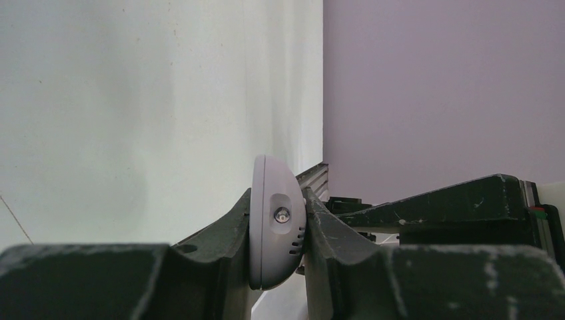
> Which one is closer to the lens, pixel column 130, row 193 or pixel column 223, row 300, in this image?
pixel column 223, row 300
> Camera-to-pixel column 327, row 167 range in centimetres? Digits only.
81.7
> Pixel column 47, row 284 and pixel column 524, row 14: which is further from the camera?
pixel column 524, row 14
